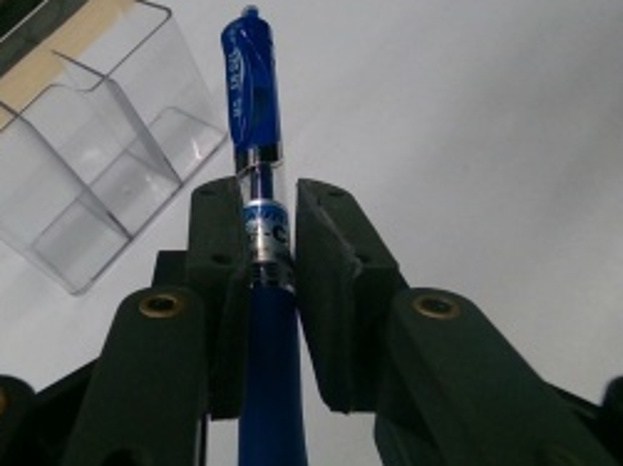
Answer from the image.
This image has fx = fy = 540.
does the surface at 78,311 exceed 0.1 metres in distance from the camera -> Yes.
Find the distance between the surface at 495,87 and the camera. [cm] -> 28.5 centimetres.
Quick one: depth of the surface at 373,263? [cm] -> 8.2 centimetres.
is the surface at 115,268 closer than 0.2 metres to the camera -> No.
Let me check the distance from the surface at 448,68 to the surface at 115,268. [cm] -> 20.8 centimetres.
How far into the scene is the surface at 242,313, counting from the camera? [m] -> 0.082 metres.
